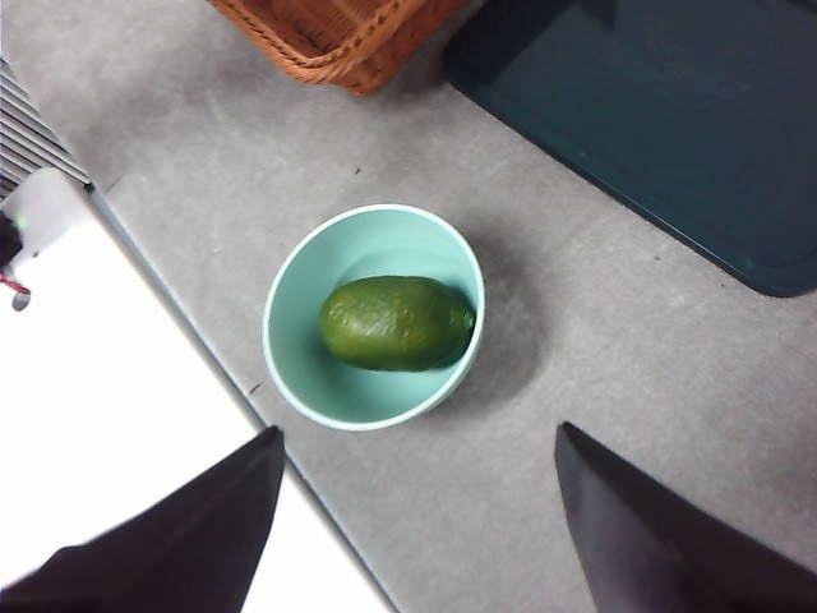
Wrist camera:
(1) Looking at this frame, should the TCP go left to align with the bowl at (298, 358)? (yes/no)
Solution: yes
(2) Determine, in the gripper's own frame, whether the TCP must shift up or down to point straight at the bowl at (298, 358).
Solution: down
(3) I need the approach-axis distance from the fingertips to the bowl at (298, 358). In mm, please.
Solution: 167 millimetres
